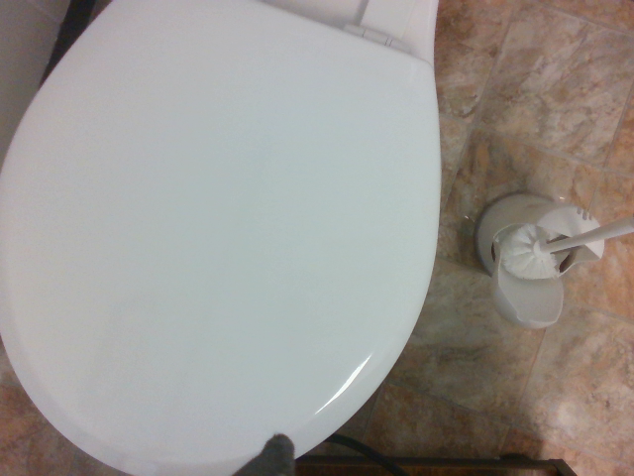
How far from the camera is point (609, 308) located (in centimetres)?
101.3

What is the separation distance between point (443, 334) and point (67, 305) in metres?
0.708

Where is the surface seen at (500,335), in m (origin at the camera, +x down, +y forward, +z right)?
(0.175, 1.024, 0.309)

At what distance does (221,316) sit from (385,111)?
19.7cm

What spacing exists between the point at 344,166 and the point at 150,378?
0.214m

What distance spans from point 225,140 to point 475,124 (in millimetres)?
647

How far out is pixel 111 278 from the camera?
45.4 cm

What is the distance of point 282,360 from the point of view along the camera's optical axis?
44.6cm

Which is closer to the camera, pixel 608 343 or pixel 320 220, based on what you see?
pixel 320 220

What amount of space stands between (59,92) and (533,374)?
0.866m

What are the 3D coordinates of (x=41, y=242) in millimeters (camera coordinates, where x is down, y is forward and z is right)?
(8, 458, -210)

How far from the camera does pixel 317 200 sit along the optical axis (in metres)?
0.447

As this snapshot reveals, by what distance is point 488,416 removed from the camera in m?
1.031

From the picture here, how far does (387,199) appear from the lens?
0.447 m

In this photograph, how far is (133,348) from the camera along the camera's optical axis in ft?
1.477

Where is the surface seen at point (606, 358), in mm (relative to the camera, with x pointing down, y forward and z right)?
(212, 1018, 483)

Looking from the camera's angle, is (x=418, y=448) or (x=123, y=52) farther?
(x=418, y=448)

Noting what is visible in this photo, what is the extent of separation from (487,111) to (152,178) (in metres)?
0.696

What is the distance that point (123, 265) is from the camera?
17.83 inches

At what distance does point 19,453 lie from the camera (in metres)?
1.028

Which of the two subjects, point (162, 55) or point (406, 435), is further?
point (406, 435)
